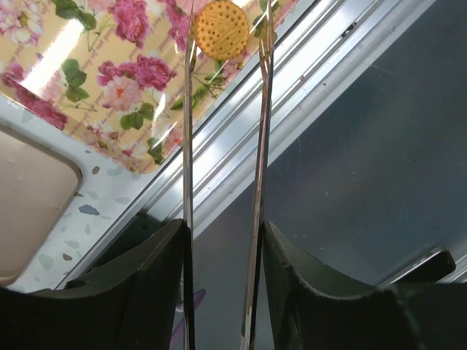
Query: If this photo were flipped horizontally, which side would the flowered tray at (95, 65) be on, left or right?
A. left
B. right
Result: B
Query: To centre the flowered tray at (95, 65) in a zoomed-in view, which direction should the image itself be dragged, left or right?
A. left
B. right
Result: B
